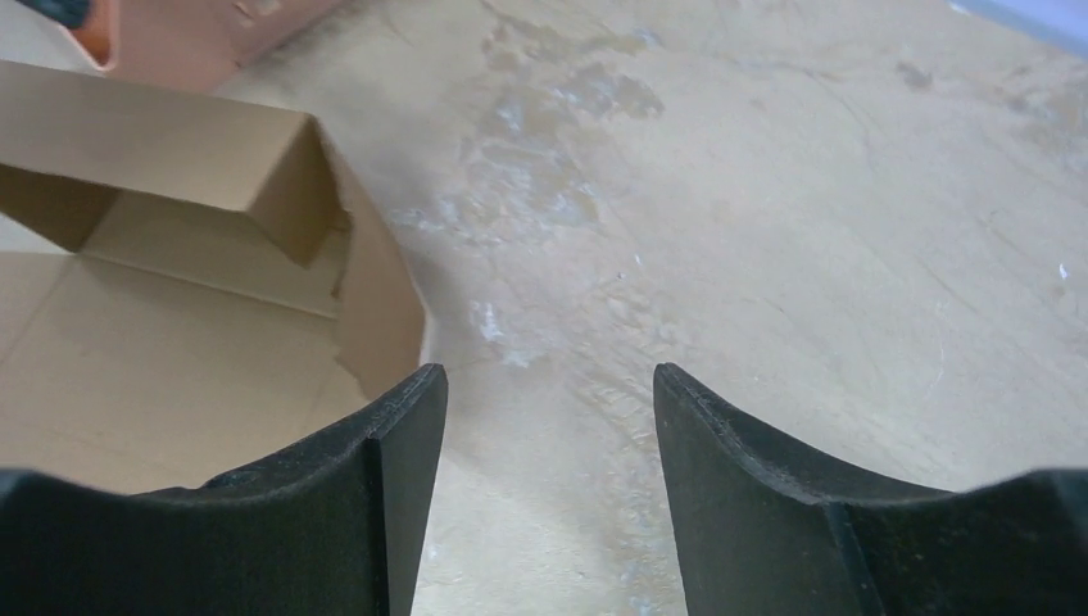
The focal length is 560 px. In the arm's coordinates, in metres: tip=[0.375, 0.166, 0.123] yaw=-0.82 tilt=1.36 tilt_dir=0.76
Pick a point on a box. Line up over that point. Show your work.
Box: pixel (194, 189)
Spot straight below the gripper: (569, 461)
Offset right in the picture: about -0.130 m
Offset up in the picture: about 0.079 m
Picture right, in the arm's axes = (cos(yaw), sin(yaw)) = (cos(-0.82), sin(-0.82)) = (0.682, -0.731)
Picture up, in the arm's axes = (-sin(yaw), cos(yaw)) = (0.731, 0.682)
Move = offset right * picture right + offset up * picture up = -0.130 * (0.682, -0.731) + 0.079 * (0.731, 0.682) = (-0.031, 0.149) m
Goal = tip + move = (0.375, 0.166) + (-0.031, 0.149) = (0.344, 0.315) m
Length of the move = sqrt((-0.031)^2 + 0.149^2) = 0.152 m
Already lined up (within 0.02 m)? 0.152 >= 0.02, so no
